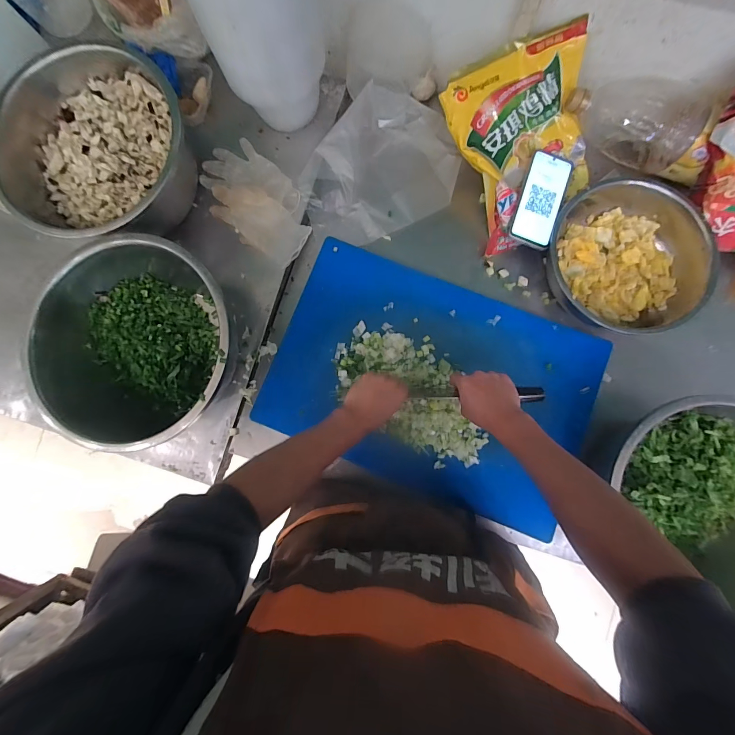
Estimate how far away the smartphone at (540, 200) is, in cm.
59.8
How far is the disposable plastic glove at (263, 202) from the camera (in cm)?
60.6
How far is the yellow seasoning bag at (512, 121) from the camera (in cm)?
57.7
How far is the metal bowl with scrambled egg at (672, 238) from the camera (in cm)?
57.9
